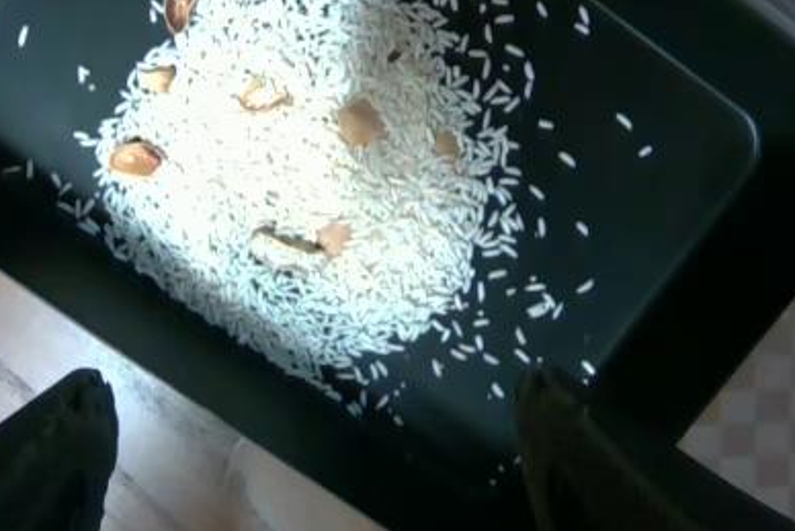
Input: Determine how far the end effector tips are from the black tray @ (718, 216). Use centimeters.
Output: Roughly 20.0 centimeters.
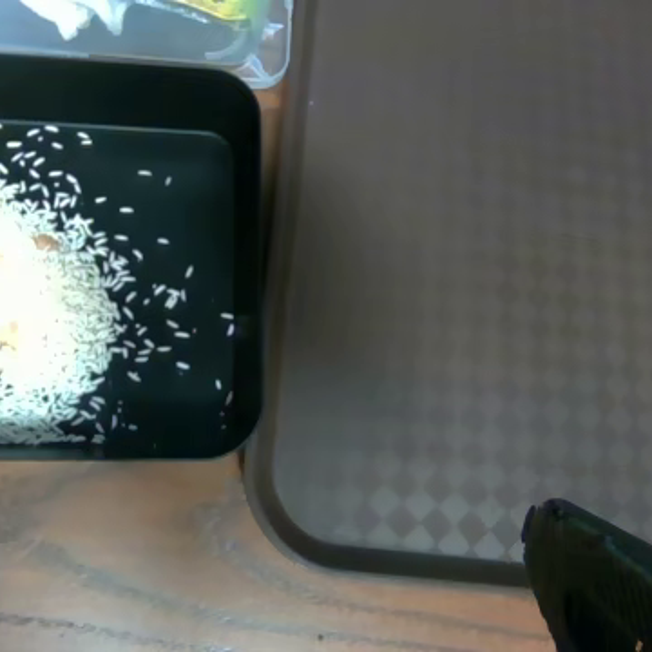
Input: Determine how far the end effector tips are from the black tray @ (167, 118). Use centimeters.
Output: Roughly 26.8 centimeters.
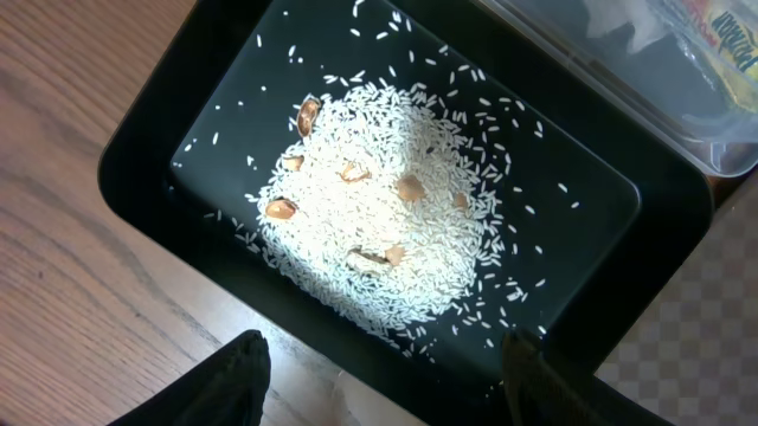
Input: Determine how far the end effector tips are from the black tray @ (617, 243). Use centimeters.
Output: Roughly 19.9 centimeters.
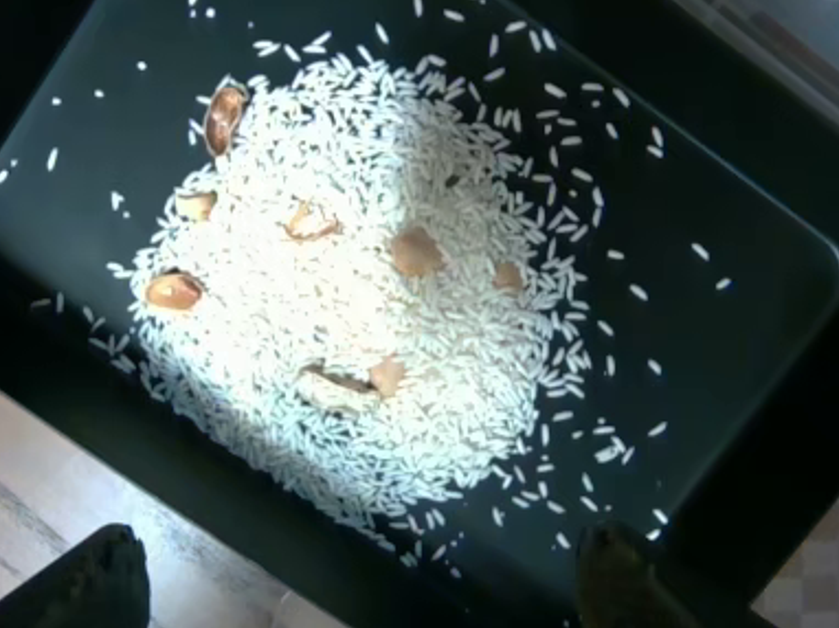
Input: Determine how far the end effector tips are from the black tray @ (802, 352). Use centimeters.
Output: Roughly 20.0 centimeters.
